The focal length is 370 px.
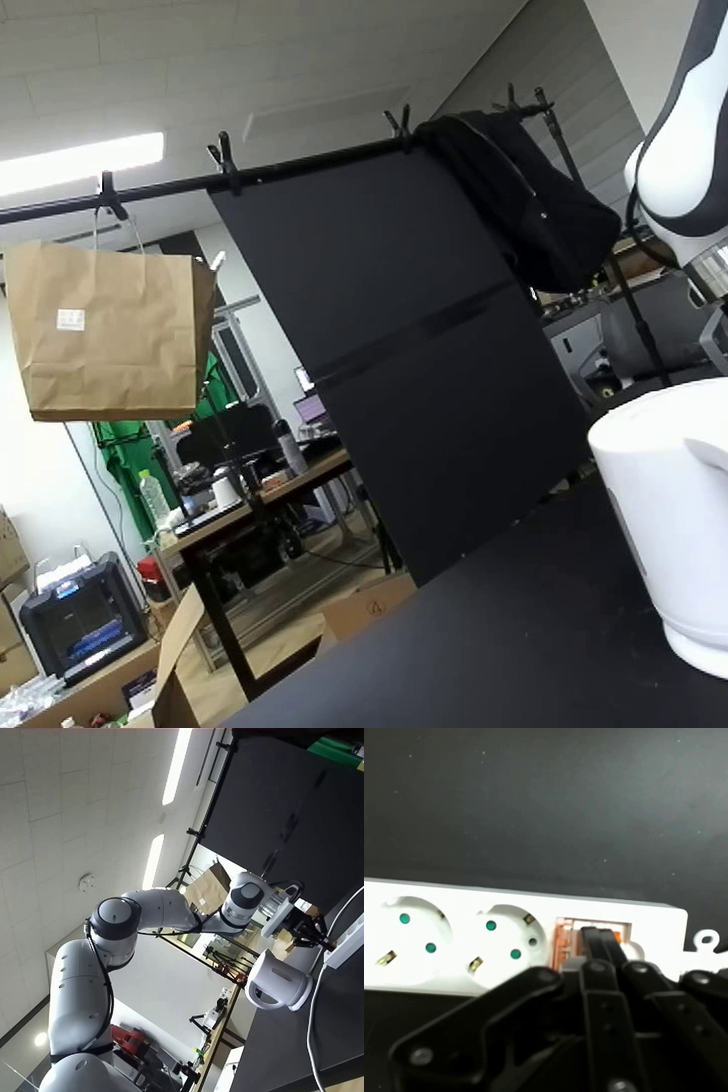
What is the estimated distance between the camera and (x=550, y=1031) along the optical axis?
12.4 cm

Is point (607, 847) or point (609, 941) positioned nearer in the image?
point (609, 941)

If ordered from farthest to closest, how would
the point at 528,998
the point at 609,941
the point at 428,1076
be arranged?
the point at 609,941, the point at 528,998, the point at 428,1076

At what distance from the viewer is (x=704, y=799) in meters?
0.21

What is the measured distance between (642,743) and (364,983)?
0.19 m

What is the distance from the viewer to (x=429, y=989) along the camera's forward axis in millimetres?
173

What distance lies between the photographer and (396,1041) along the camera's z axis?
0.21 meters

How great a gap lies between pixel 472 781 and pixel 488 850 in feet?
0.12

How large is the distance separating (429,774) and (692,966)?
0.563 feet

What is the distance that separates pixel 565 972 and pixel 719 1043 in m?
0.06

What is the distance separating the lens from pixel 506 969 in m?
0.18

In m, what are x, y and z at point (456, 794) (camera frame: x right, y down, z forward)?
(-0.047, -0.061, 0.195)

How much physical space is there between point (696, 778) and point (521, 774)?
97mm

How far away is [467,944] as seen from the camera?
175 mm

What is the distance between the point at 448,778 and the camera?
194 mm

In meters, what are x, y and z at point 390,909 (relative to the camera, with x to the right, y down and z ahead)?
(-0.074, 0.000, 0.172)

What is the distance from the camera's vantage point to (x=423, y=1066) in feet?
0.27

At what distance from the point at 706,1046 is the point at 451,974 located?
0.394 feet

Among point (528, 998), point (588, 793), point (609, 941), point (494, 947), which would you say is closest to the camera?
point (528, 998)

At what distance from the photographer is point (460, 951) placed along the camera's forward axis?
17.5cm

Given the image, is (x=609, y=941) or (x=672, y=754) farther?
(x=672, y=754)

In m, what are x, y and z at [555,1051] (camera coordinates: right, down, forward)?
(0.002, 0.035, 0.093)

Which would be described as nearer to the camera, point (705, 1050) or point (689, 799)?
point (705, 1050)
